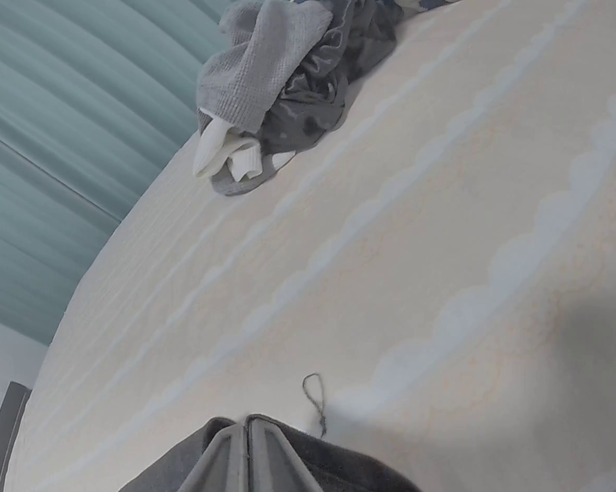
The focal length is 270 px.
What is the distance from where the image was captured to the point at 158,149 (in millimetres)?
1316

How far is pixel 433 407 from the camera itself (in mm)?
81

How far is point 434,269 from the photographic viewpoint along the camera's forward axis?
11.3 centimetres

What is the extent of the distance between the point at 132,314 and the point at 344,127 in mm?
329

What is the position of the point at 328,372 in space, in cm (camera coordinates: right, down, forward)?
(1.0, 5.3, 11.1)

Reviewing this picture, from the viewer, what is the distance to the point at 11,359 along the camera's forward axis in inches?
49.60

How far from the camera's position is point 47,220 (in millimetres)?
1214

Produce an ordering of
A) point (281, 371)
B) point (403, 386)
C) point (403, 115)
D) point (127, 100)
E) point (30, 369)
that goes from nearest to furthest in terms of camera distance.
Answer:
point (403, 386)
point (281, 371)
point (403, 115)
point (127, 100)
point (30, 369)

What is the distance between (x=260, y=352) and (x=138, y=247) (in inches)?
19.46

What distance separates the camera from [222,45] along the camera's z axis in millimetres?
1161

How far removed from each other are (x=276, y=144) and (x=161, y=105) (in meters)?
1.349

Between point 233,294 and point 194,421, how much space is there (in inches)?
3.56

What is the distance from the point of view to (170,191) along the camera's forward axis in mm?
609

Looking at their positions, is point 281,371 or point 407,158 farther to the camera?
point 407,158

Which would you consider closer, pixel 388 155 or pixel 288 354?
pixel 288 354

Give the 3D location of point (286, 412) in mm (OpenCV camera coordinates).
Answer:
(-7, 74, 108)

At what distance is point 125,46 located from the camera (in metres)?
0.985

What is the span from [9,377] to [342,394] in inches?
108.91

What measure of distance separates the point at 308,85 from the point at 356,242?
0.167 meters

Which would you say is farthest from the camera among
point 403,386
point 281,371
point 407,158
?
point 407,158

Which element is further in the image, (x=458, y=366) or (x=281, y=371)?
(x=281, y=371)

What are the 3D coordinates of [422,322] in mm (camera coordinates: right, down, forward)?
(45, 28, 102)

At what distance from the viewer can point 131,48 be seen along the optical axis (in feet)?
3.293
